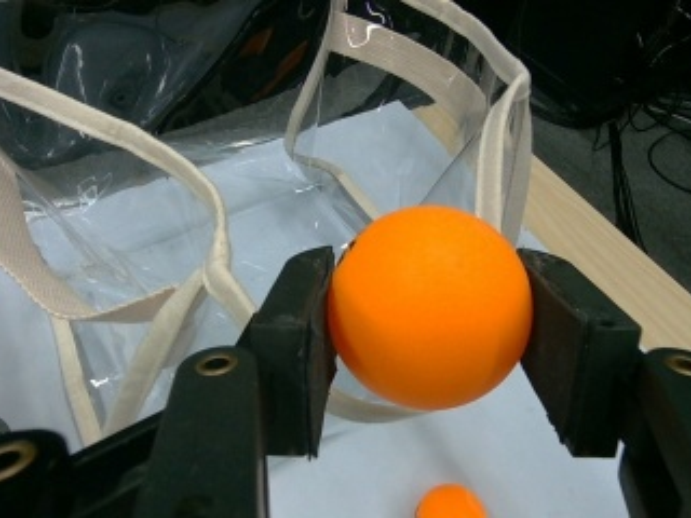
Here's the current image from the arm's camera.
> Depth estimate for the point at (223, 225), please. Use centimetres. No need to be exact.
approx. 16 centimetres
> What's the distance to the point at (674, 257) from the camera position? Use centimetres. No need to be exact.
approx. 118 centimetres
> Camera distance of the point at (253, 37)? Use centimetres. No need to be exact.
approx. 30 centimetres
